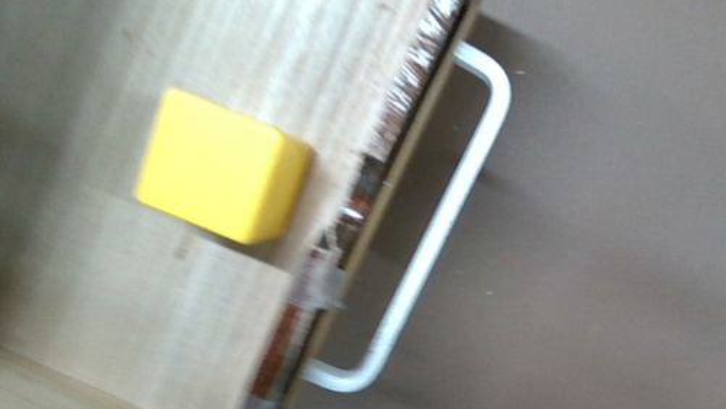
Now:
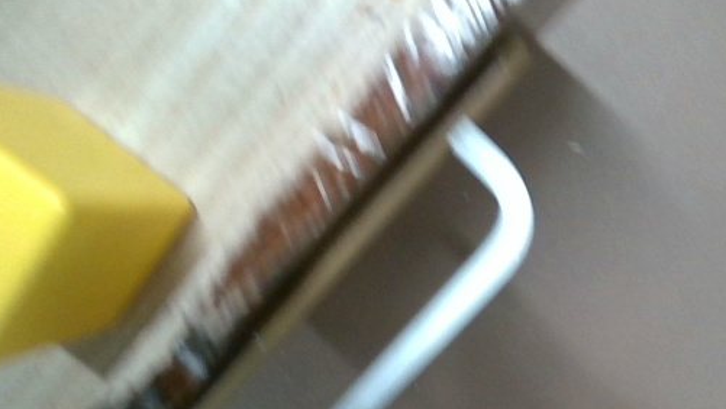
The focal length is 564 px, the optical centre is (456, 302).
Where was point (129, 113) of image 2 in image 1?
[261, 104]
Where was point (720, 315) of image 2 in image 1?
[648, 155]
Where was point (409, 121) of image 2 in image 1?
[442, 39]
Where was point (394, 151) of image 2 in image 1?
[438, 56]
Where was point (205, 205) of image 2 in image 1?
[318, 145]
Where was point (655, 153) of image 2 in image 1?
[572, 59]
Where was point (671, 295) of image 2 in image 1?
[611, 151]
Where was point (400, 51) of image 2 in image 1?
[430, 8]
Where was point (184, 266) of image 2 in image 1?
[315, 184]
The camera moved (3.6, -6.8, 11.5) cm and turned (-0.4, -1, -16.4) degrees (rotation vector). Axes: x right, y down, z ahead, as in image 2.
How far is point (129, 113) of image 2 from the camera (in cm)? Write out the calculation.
Same point in image 1: (261, 104)
Lens distortion: small
Corrected for the turn = (261, 104) rotated by (0.4, 1, 16.4) degrees = (335, 55)
Disparity in x = 335 - 129 = 206 px
Pixels from centre = 335 - 456 = -121 px
Depth = (focal length * move right - pixels from centre * move ahead) / disparity = (564 * 3.6 - (-121) * 11.5) / 206 = (2030.4 - (-1391.5)) / 206 = 3421.9 / 206 = 16.6 cm
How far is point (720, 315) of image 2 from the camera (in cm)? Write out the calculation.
Same point in image 1: (648, 155)
Lens distortion: small
Corrected for the turn = (648, 155) rotated by (0.4, 1, 16.4) degrees = (694, 212)
Disparity in y = 212 - 315 = -103 px
Pixels from centre = 212 - 302 = -90 px
Depth = (focal length * move down - pixels from centre * move ahead) / disparity = (564 * (-6.8) - (-90) * 11.5) / (-103) = (-3835.2 - (-1035)) / (-103) = -2800.2 / (-103) = 27.2 cm
